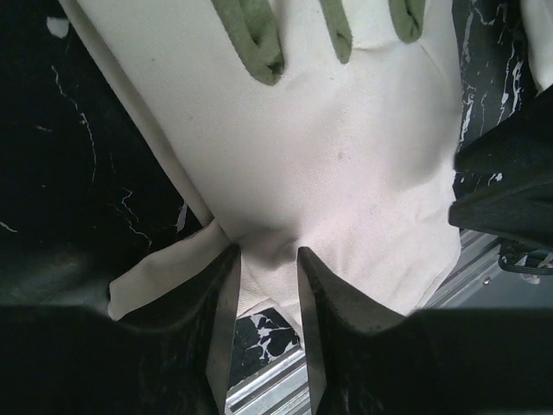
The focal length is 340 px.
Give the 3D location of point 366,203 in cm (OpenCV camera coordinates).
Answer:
(4.8, -0.4, 16.9)

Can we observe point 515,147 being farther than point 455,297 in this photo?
No

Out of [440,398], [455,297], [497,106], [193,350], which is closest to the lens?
[440,398]

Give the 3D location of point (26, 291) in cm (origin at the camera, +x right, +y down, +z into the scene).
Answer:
(-8.7, 2.9, 11.9)

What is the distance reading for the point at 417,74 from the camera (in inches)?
5.92

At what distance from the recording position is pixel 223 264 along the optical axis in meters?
0.116

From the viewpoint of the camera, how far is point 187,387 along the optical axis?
6.5 centimetres

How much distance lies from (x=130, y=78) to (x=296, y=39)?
0.186ft

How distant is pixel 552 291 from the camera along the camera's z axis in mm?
489

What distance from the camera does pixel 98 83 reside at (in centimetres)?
10.5

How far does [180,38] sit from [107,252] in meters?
0.081

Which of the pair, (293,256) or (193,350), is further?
(293,256)

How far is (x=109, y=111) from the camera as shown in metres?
0.110

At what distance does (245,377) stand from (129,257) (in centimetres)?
11.7

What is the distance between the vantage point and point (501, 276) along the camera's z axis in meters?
0.358

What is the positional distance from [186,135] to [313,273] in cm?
6.4

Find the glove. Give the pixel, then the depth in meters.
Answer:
(346, 155), 0.148 meters

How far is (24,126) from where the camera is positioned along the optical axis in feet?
0.328
